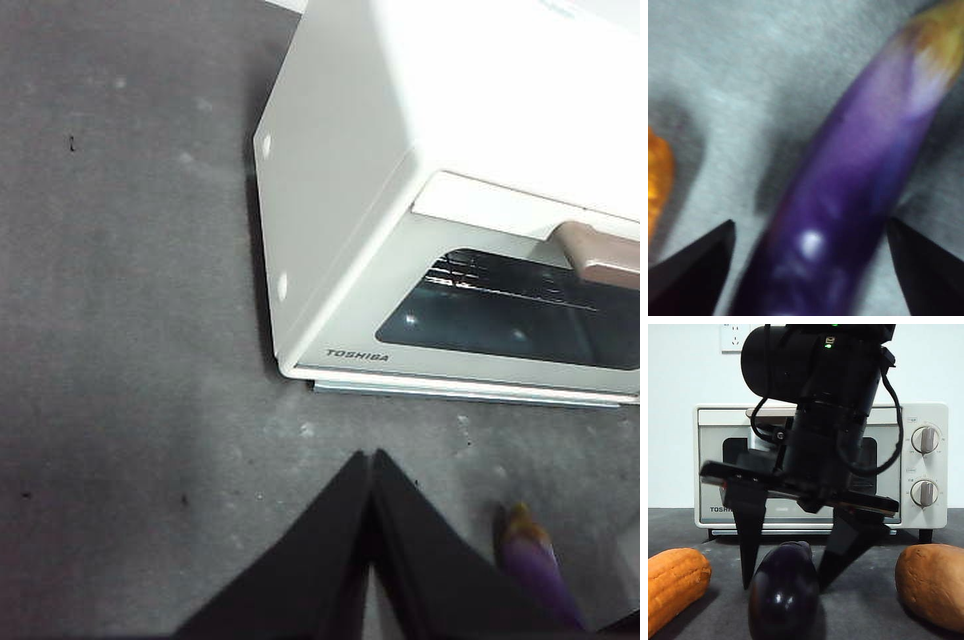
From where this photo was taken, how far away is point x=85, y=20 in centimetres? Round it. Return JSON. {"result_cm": 52}
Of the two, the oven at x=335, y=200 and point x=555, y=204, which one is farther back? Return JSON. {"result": "oven at x=335, y=200"}
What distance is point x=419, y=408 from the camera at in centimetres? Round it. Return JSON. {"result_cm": 43}
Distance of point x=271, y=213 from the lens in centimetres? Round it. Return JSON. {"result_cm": 41}
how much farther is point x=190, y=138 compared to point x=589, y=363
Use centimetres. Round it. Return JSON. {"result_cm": 8}
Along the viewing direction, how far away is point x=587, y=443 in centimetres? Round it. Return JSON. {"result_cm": 47}
